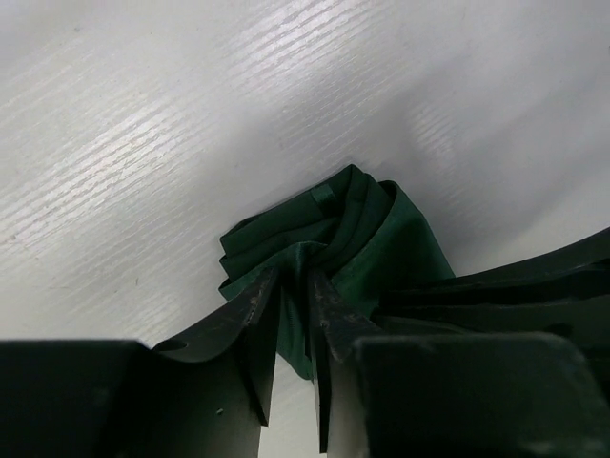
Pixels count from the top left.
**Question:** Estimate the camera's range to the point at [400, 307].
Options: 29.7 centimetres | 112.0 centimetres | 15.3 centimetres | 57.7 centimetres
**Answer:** 15.3 centimetres

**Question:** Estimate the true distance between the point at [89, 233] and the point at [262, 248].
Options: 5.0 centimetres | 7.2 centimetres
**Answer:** 7.2 centimetres

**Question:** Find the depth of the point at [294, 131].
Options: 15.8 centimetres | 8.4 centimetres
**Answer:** 15.8 centimetres

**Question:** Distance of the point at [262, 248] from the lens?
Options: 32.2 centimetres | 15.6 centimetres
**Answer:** 15.6 centimetres

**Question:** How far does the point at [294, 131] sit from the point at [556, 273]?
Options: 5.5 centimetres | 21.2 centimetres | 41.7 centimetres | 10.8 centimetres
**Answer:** 10.8 centimetres

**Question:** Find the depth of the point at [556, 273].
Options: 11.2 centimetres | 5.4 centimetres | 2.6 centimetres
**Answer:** 11.2 centimetres

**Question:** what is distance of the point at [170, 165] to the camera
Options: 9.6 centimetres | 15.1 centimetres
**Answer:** 15.1 centimetres

